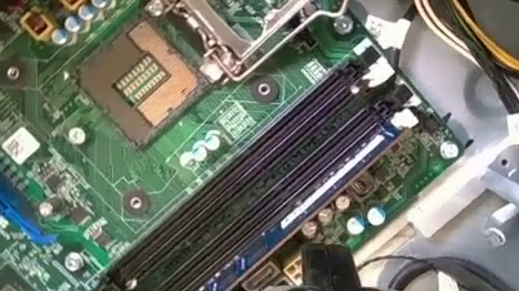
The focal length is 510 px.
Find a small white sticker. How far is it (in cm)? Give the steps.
Pixel: (22, 144)
Opposite edges: (10, 157), (32, 135)
Size in the image = √((32 − 10)² + (157 − 135)²) = 31 px
True size ≈ 1.4 cm
Distance from the camera = focal length × true size / size in the image = 510 × 1.4 / 31 = 23.0 cm
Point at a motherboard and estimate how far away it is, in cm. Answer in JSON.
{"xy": [104, 151], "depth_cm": 21.8}
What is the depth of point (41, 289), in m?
0.225
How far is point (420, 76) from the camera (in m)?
0.229
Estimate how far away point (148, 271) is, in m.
0.220
